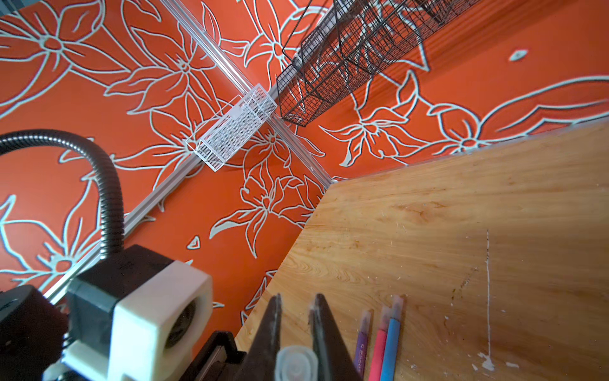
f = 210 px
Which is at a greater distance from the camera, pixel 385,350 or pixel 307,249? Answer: Pixel 307,249
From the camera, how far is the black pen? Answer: The camera can't see the black pen from here.
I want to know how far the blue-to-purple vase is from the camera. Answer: I don't see any blue-to-purple vase in this image.
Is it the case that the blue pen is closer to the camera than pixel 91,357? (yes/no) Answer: No
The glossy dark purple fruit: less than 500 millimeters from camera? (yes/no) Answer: This image doesn't seem to have a glossy dark purple fruit in it.
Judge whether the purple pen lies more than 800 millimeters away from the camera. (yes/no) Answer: No
